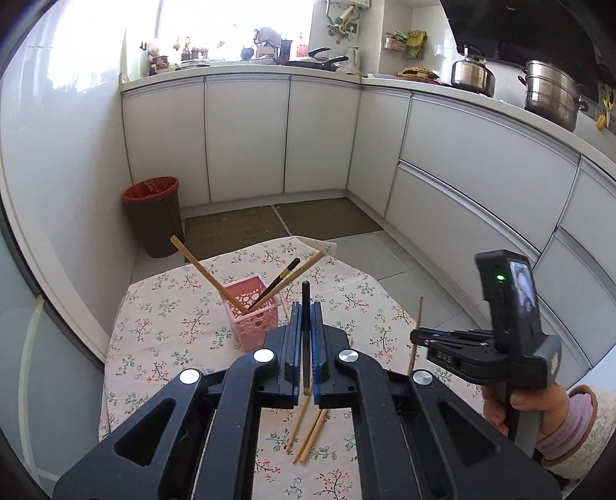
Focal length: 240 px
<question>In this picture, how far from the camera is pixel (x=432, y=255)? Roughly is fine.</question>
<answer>90 cm</answer>
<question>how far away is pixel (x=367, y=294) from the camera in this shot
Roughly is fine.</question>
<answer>50 cm</answer>
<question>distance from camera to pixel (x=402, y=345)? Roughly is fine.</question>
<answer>40 cm</answer>
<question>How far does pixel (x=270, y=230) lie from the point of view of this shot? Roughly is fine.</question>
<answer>114 cm</answer>
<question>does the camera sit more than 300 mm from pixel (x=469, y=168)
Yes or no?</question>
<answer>yes</answer>
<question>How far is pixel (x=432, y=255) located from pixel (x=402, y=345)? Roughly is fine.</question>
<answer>63 cm</answer>
